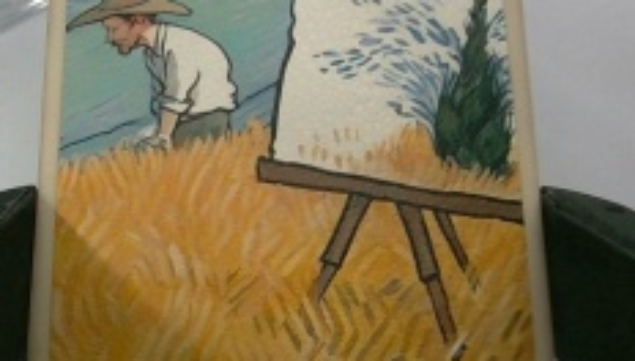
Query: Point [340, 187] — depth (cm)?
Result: 8.6 cm
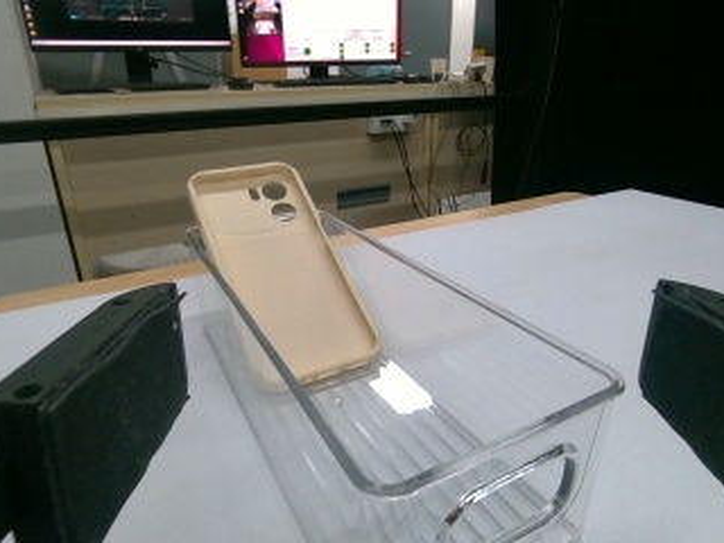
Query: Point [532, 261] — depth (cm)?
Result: 46.6 cm
